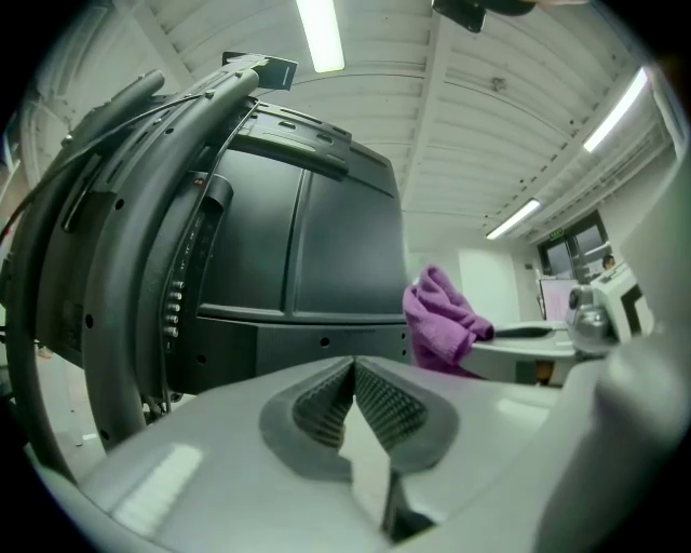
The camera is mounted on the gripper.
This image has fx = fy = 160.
- Depth reading at the cloth at [441, 319]?
A) 25.2 cm
B) 48.1 cm
C) 13.2 cm
- C)
- Depth reading at the spot at [471, 267]?
A) 266.5 cm
B) 141.0 cm
- A)
- Depth reading at the spot at [473, 171]?
A) 156.8 cm
B) 93.6 cm
- A)
- Depth reading at the spot at [319, 351]?
A) 14.1 cm
B) 43.4 cm
C) 20.5 cm
D) 29.9 cm
- C)
- Depth reading at the spot at [374, 344]?
A) 10.4 cm
B) 24.8 cm
C) 38.3 cm
D) 16.0 cm
- B)
